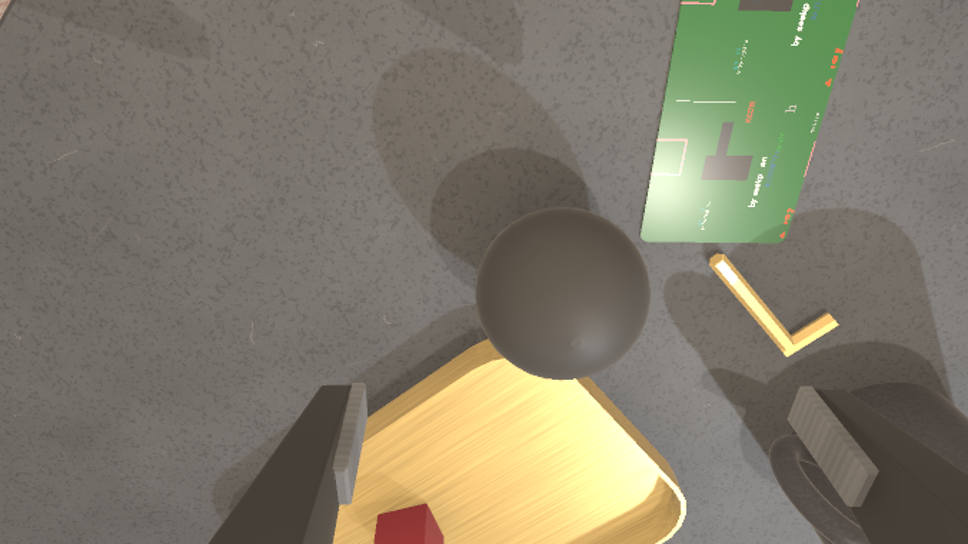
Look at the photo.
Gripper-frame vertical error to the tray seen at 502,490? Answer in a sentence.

In the wrist view, the vertical jog that puts the tool tip in line with the tray is 15.1cm down.

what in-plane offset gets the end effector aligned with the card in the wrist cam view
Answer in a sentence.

Before approaching the card, the arm must first move 7.2cm to the right and 2.5cm up.

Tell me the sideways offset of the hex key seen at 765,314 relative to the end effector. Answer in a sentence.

The left/right displacement of the hex key seen at 765,314 relative to the tool tip is 9.6cm to the right.

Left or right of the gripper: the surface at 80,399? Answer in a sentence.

The side of the gripper that the surface at 80,399 is on is the left.

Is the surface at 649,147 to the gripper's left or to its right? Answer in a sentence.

To line up with the surface at 649,147, the gripper must shift right.

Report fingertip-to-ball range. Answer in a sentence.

The Euclidean distance from the gripper fingertips to the ball is 6.2cm.

